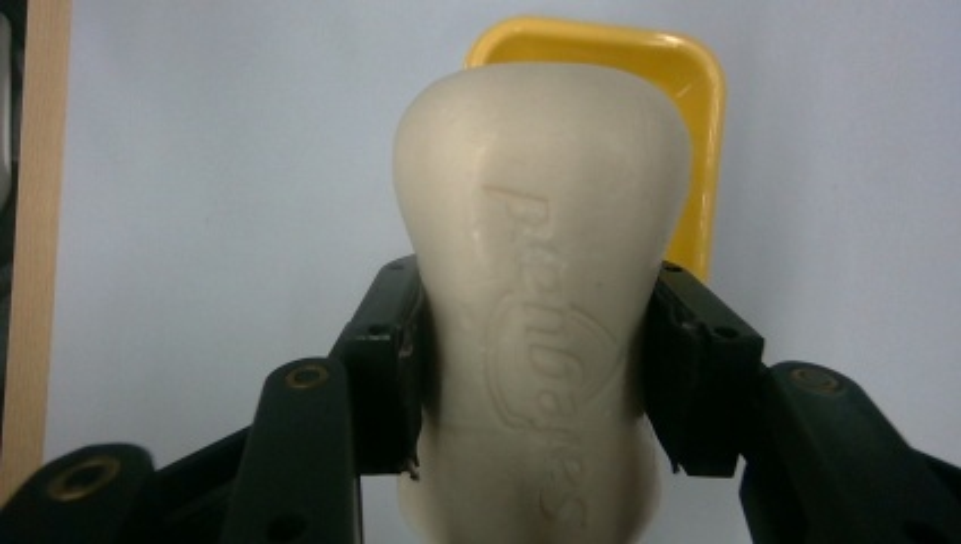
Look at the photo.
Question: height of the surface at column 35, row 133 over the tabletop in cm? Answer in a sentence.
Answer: The surface at column 35, row 133 is 0.0 cm above the tabletop.

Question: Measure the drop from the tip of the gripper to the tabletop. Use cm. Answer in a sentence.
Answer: To bring its tips level with the tabletop, the hand must descend 9.5 cm.

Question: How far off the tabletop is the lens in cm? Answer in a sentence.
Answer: The lens's height over the tabletop is 20.7 cm.

